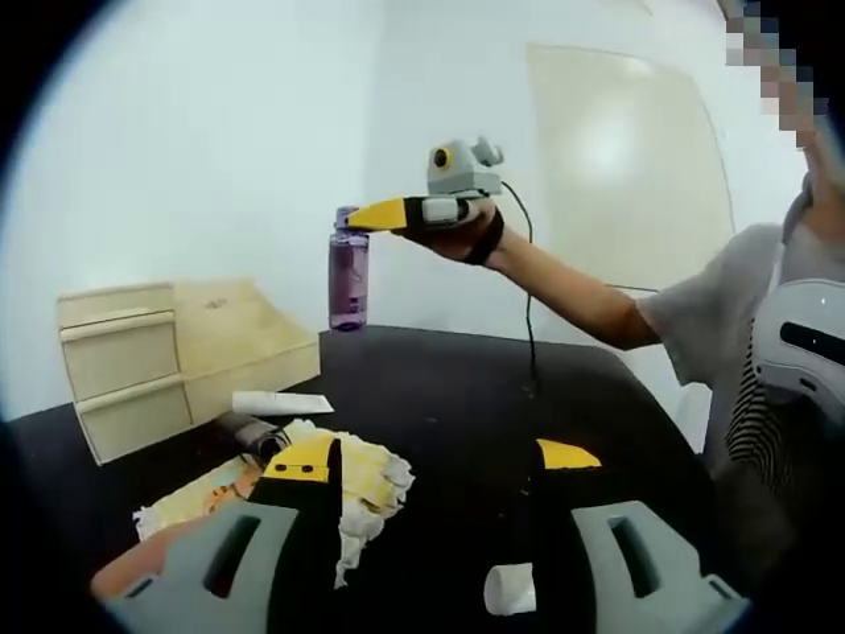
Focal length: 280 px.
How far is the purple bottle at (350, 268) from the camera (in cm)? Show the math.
Physical size: about 3.5 cm
Opposite edges: (328, 268), (368, 269)
Size in pixels = sqrt((368 - 328)^2 + (269 - 268)^2) = 40 px
Distance from the camera = focal length * physical size / size in pixels = 280 * 3.5 / 40 = 24.5 cm
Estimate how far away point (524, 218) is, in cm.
62.9
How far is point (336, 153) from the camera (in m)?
0.64
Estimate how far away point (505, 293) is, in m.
0.67
